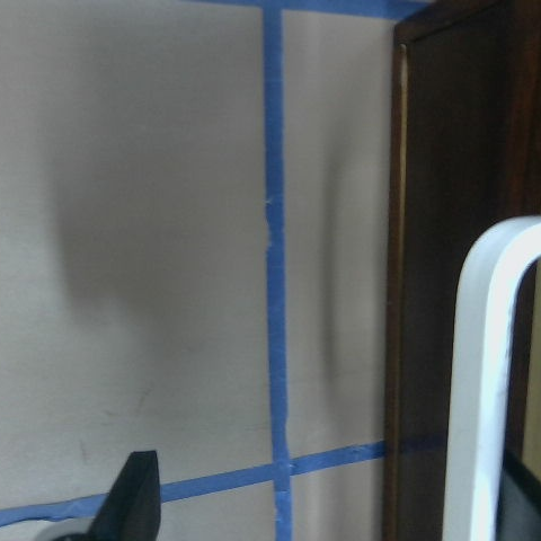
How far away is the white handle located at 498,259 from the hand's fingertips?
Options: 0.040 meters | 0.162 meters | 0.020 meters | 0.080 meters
0.080 meters
